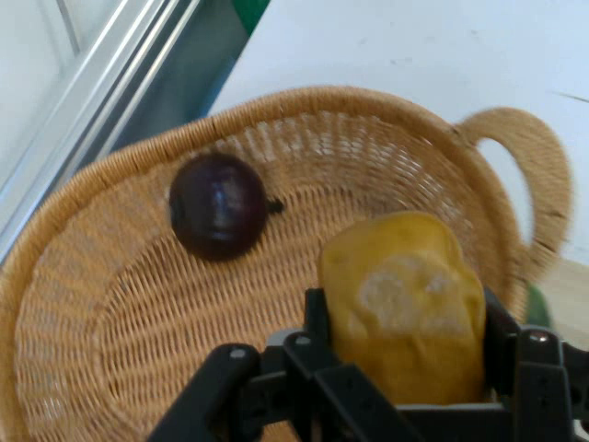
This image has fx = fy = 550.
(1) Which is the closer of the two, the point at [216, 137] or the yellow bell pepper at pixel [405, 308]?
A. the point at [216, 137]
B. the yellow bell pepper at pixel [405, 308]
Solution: B
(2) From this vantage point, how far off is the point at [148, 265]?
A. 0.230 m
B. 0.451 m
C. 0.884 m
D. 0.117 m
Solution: B
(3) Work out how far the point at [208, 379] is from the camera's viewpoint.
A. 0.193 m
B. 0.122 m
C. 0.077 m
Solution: B
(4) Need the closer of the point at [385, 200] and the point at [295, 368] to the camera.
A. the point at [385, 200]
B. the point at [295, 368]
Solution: B
